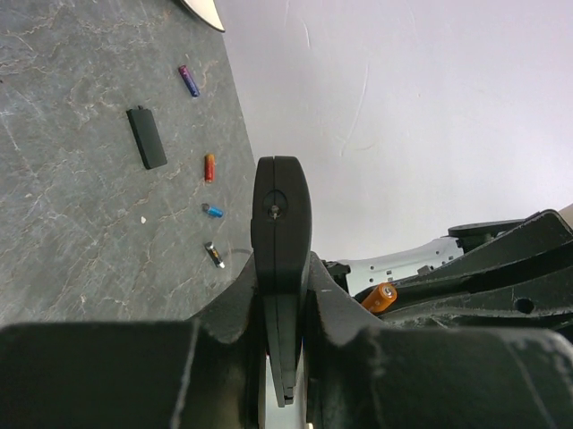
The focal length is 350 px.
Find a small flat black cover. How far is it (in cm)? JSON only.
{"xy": [147, 137], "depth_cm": 33.7}
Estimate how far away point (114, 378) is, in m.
0.03
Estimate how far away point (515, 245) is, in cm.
19.5
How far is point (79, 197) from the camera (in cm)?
24.3
